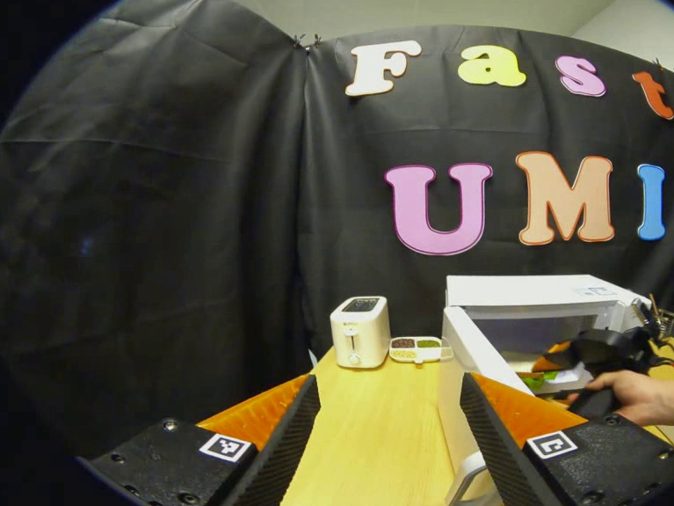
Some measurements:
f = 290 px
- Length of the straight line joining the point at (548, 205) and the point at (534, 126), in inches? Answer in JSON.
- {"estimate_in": 11.4}
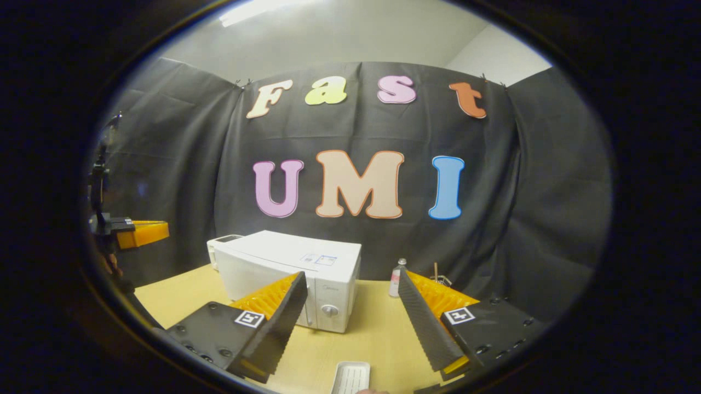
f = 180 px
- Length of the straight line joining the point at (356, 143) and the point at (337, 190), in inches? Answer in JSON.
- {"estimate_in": 9.0}
